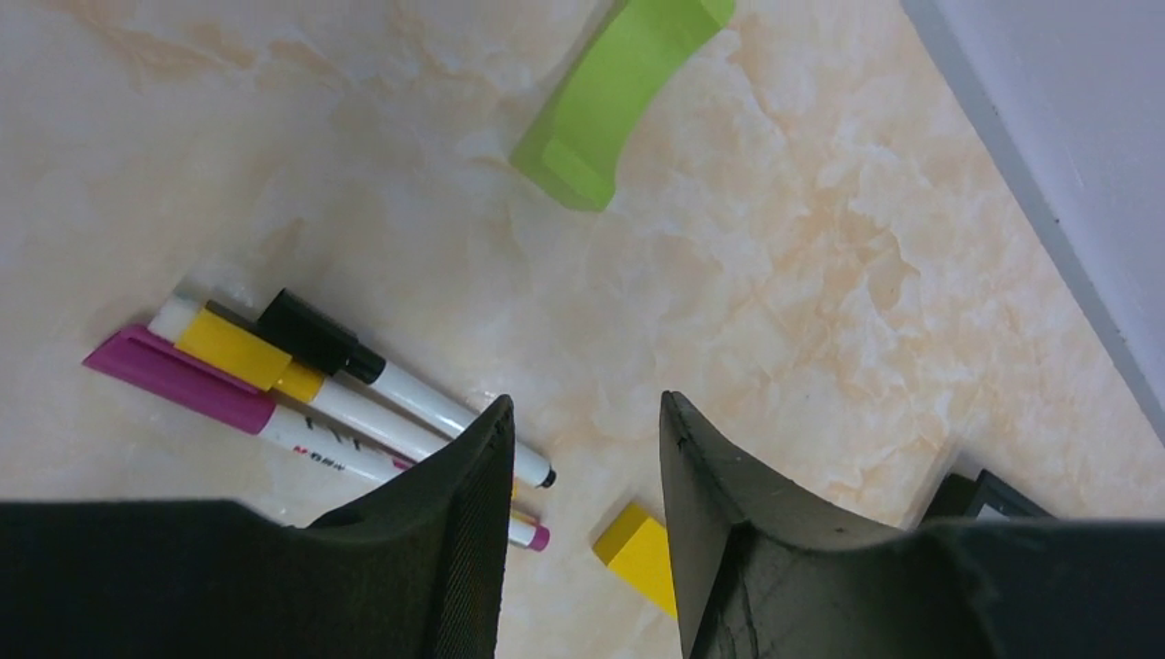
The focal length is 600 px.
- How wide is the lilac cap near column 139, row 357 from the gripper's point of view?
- 1.2 centimetres
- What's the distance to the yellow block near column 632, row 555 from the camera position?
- 22.1 centimetres
